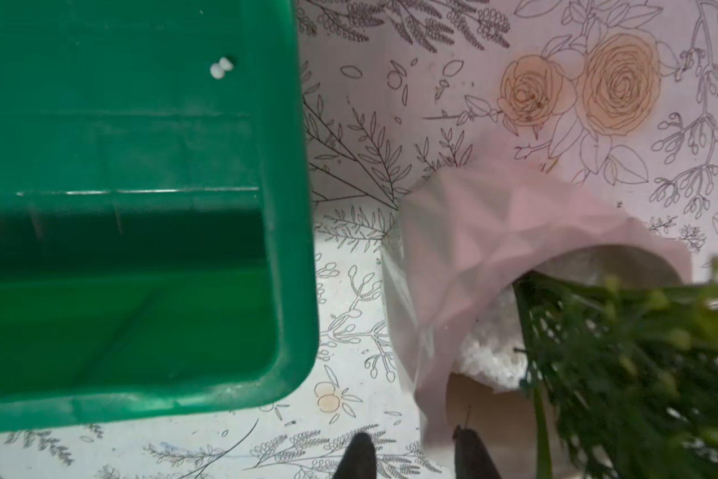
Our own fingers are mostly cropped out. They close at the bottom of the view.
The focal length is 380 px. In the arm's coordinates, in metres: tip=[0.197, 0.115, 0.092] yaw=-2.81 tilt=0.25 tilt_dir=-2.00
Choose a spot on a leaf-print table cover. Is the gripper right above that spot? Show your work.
Leaf-print table cover: pixel (714, 60)
Going straight down, the gripper lands at: (383, 304)
Offset right in the picture ~ 0.149 m
Offset up in the picture ~ 0.101 m
Picture right, in the arm's axes = (cos(yaw), sin(yaw)) = (cos(-2.81), sin(-2.81)) = (-0.946, -0.326)
Picture up, in the arm's axes = (-sin(yaw), cos(yaw)) = (0.326, -0.946)
Move = offset right * picture right + offset up * picture up = 0.149 * (-0.946, -0.326) + 0.101 * (0.326, -0.946) = (-0.108, -0.144) m
Goal = tip + move = (0.197, 0.115) + (-0.108, -0.144) = (0.089, -0.029) m
Distance to move = sqrt((-0.108)**2 + (-0.144)**2) = 0.180 m
Lined up (within 0.02 m)? 0.180 >= 0.02, so no
